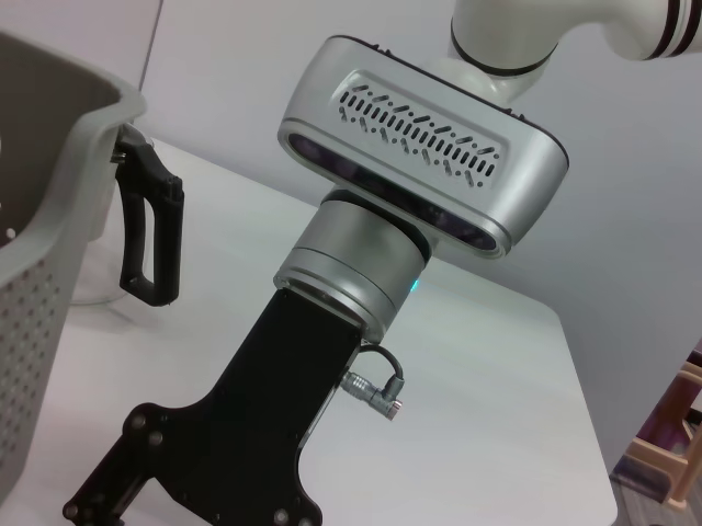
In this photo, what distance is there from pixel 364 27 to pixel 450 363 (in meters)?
0.410

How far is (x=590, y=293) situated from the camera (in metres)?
0.847

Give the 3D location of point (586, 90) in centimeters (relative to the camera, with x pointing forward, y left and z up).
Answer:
(76.1, -27.3, 20.0)

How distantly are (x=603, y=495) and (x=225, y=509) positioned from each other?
0.337 metres

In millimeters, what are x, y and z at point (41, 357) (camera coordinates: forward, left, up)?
(269, 120, -36)

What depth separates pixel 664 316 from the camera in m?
0.845

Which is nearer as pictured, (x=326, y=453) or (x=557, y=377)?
(x=326, y=453)

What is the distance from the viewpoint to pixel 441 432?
48.5cm

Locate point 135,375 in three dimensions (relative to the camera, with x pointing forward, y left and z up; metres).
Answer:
(0.417, 0.129, -0.067)

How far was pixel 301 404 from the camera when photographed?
0.884 feet

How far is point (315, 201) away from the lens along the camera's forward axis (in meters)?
0.853

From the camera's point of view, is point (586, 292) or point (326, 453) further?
point (586, 292)

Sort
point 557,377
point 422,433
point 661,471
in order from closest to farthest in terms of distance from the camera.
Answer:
1. point 422,433
2. point 557,377
3. point 661,471

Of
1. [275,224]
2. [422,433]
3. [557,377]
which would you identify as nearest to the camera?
[422,433]

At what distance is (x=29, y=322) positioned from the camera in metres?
0.241

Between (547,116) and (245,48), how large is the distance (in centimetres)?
36.3

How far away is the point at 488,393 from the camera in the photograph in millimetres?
564

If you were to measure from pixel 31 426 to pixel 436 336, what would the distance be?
0.400 m

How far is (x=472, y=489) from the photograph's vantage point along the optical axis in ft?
1.440

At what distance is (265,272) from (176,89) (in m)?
0.334

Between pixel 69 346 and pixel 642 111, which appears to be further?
pixel 642 111

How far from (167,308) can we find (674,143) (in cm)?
59.8

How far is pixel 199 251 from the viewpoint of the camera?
1.986ft
